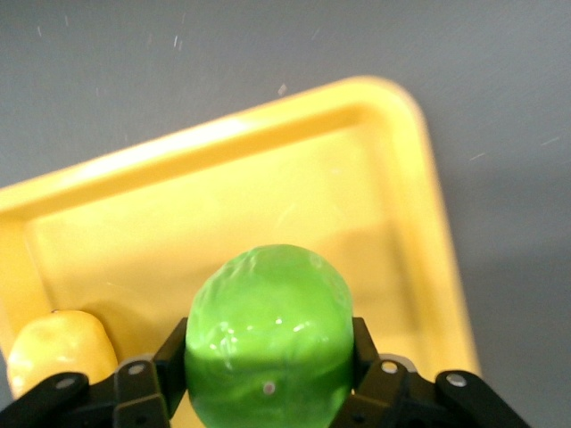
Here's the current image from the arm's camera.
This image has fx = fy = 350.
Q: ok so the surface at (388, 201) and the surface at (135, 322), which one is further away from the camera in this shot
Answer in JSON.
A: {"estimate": "surface at (135, 322)"}
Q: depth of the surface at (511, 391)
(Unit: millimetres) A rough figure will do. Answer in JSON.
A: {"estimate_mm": 238}
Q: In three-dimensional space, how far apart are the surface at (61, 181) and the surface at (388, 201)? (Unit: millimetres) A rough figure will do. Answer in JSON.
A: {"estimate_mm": 220}
